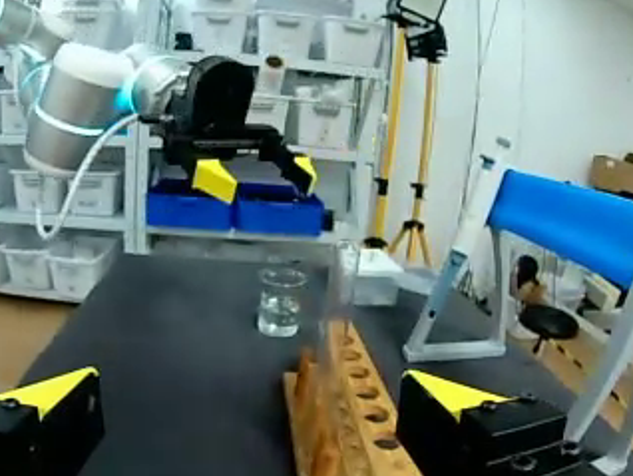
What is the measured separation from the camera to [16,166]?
212.9 centimetres

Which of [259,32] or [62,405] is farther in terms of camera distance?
[259,32]

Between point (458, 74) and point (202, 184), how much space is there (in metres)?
2.629

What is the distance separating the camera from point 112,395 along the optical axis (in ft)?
1.277

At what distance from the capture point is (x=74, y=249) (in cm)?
202.7

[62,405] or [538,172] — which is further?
[538,172]

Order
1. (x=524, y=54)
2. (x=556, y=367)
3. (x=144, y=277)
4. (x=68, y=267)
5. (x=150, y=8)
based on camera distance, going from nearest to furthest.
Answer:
(x=144, y=277), (x=150, y=8), (x=68, y=267), (x=556, y=367), (x=524, y=54)

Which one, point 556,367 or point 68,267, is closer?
point 68,267

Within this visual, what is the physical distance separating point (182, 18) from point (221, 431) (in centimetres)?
240.2

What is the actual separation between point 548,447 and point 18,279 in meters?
2.423

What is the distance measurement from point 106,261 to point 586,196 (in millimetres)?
2214

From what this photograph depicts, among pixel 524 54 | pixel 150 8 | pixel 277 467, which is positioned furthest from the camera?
pixel 524 54

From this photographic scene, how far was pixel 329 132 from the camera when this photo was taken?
196.7 cm

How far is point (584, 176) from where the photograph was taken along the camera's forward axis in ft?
9.556

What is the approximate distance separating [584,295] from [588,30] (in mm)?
2098

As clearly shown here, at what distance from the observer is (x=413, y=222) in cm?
221.0

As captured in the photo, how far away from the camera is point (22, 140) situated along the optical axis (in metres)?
1.670

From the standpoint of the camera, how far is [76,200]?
1873mm

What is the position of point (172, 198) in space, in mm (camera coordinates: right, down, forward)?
(-667, -186, 1866)

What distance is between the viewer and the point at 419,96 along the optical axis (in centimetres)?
249.7

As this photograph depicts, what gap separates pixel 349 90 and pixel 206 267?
127.1 cm

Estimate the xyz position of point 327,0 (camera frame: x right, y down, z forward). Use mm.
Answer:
(109, -1425, 2262)

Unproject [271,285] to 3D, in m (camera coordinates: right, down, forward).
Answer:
(-0.059, 0.064, 0.559)
